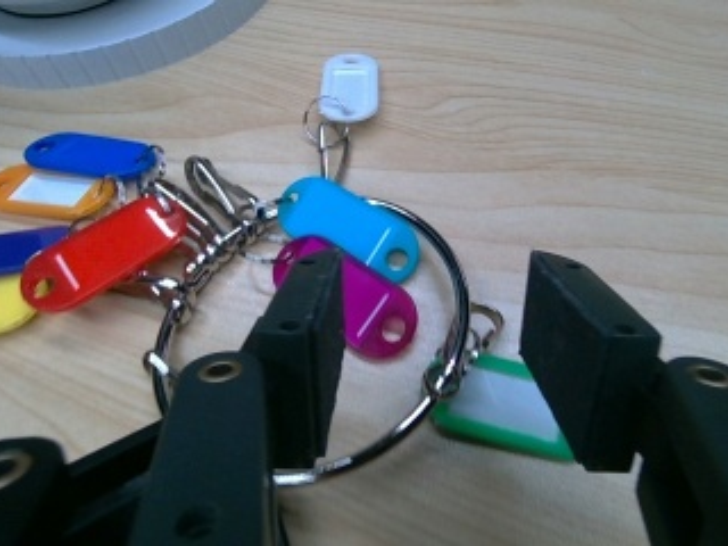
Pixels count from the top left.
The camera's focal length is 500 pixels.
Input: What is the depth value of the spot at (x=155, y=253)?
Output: 14.8 cm
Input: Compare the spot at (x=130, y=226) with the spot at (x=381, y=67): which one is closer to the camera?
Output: The spot at (x=130, y=226)
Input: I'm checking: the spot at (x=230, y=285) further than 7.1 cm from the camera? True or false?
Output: True
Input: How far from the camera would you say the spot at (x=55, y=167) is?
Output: 17.7 cm
